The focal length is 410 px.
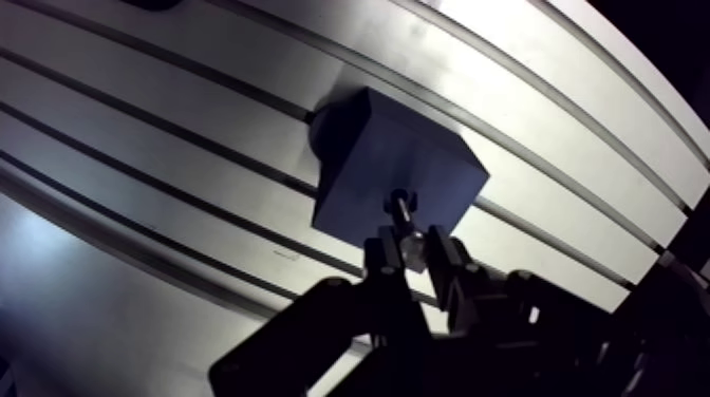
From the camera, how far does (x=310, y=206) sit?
0.303m

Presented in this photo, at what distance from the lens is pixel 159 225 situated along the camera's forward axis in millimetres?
316

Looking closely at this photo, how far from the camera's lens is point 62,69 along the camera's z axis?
25.3 cm

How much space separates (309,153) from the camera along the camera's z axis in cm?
28.3

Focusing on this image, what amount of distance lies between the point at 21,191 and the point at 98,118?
131 mm

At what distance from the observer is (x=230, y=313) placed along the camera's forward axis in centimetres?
34.1

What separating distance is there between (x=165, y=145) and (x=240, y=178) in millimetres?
64

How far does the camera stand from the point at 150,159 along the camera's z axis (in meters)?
0.289

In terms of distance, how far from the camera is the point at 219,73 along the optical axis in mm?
264

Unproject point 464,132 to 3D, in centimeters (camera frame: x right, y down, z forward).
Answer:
(8.7, -4.9, 27.2)

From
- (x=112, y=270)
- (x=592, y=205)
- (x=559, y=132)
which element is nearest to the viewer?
(x=559, y=132)

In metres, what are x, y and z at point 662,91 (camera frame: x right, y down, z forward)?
(0.263, -0.091, 0.243)

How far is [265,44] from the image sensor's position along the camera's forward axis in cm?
24.9

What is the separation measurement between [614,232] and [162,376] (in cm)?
48.8

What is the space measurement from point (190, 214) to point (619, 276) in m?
0.410

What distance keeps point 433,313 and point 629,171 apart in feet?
0.707

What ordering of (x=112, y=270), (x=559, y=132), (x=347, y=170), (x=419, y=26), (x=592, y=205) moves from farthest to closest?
(x=112, y=270) → (x=592, y=205) → (x=559, y=132) → (x=419, y=26) → (x=347, y=170)

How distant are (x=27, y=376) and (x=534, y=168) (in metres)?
0.705

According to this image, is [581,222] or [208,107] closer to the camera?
[208,107]

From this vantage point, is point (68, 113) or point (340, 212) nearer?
point (340, 212)

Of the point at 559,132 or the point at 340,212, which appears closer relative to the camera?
the point at 340,212

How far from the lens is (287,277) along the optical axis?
33.4 cm

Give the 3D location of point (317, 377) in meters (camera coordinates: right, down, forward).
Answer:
(-0.007, 0.055, 0.119)
